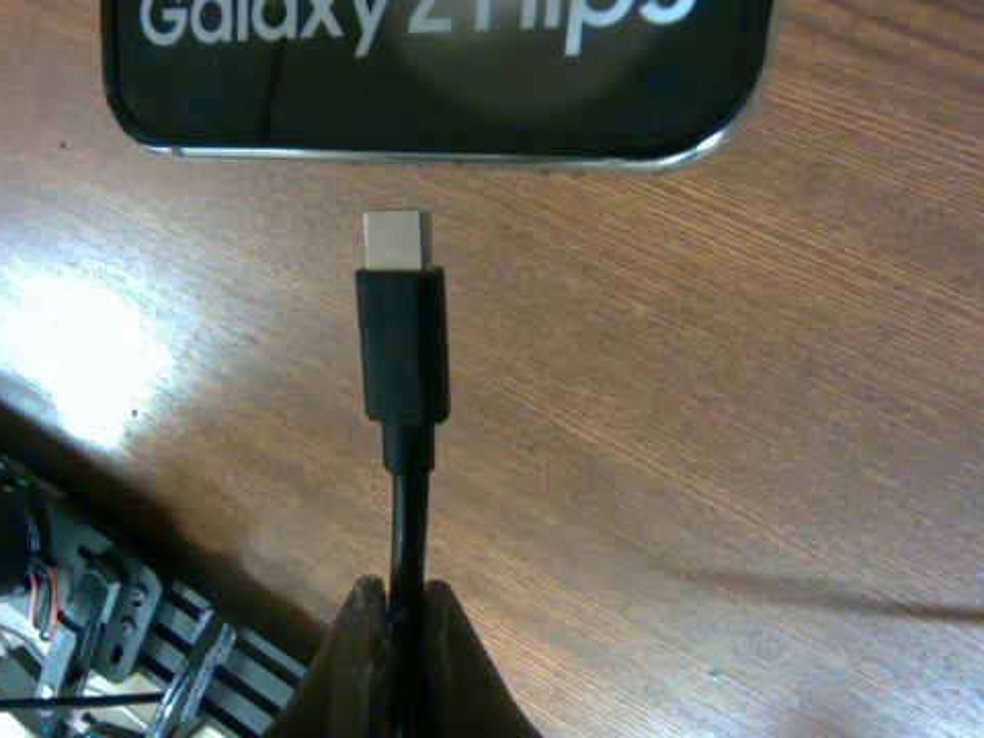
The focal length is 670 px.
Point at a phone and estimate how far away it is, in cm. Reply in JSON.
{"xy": [552, 83], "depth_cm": 6.3}
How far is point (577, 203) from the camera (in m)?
0.275
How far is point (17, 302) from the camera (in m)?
0.375
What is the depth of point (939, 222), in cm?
23.4
